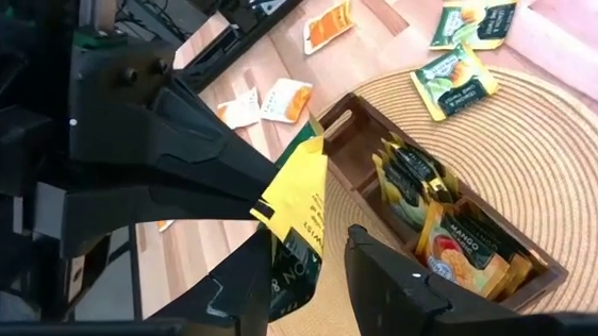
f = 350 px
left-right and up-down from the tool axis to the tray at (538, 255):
right by 15.4cm, down by 6.2cm
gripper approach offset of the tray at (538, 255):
9.4cm
